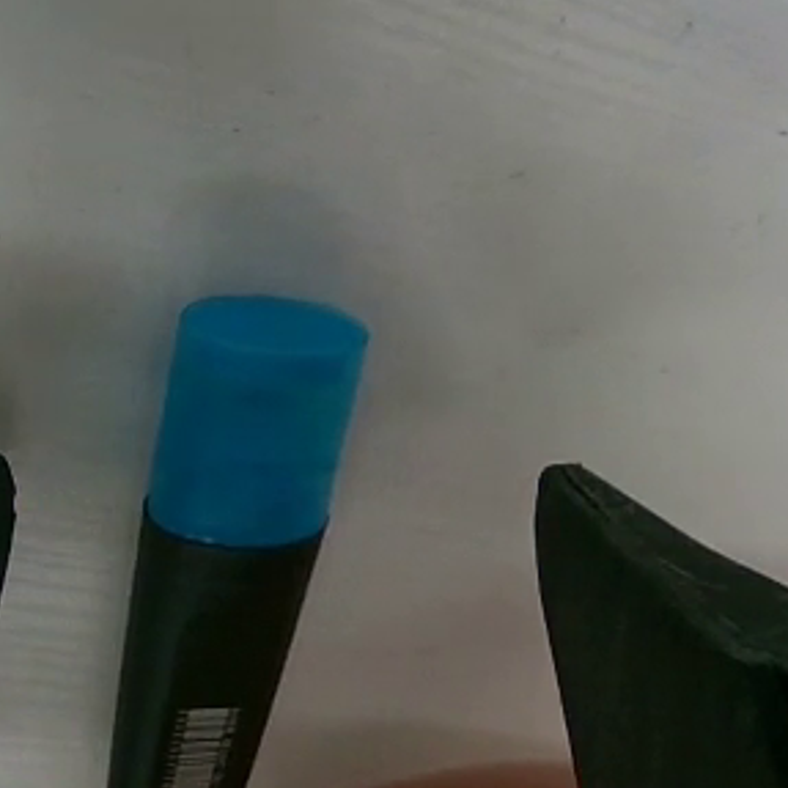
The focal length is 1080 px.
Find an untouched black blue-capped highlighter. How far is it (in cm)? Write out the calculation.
Location: (229, 561)
Edge pixels: (138, 559), (306, 590)
Apparent span = √((306 − 138)² + (590 − 559)²) = 171 px
True span ≈ 2.5 cm
Distance from the camera = focal length × true span / apparent span = 1080 × 2.5 / 171 = 15.8 cm
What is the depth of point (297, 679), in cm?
19.1
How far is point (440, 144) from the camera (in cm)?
14.5
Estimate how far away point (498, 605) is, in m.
0.194
